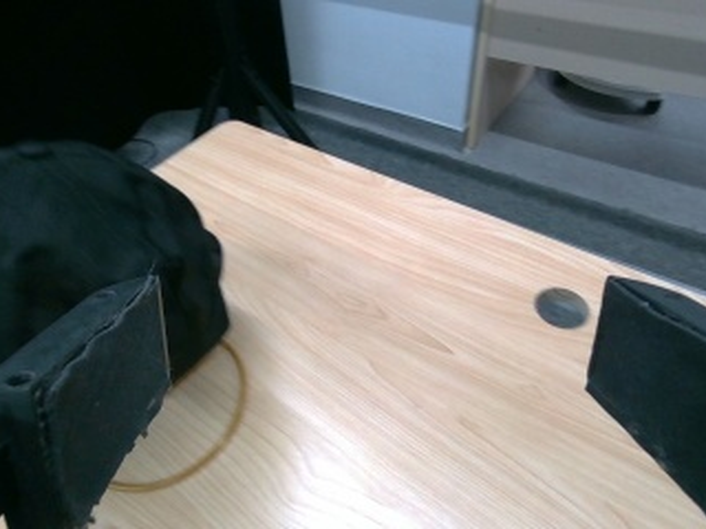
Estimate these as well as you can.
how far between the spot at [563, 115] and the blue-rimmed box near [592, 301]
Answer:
Not in frame.
Tell me how far into the scene the disc near [561, 307] sits, measured from the camera.
Answer:
~471 millimetres.
Check: the spot at [627, 51] nearer than 500 millimetres to camera? (Y/N)
Answer:
N.
